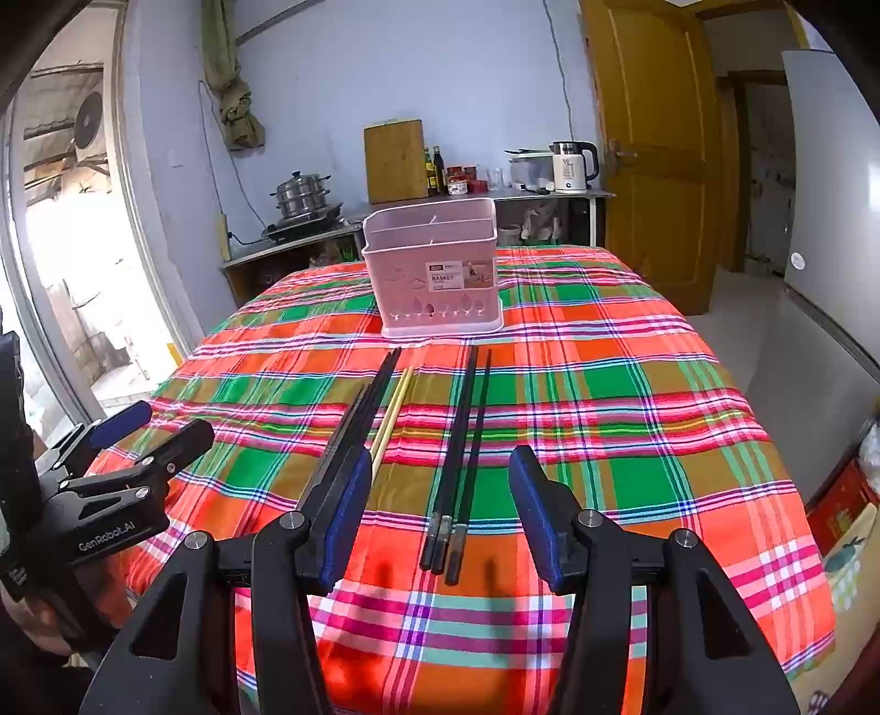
- Which is at less depth: the pink utensil basket or the kettle?
- the pink utensil basket
- How wide must the gripper open to fit around the pink utensil basket?
- roughly 14.0 centimeters
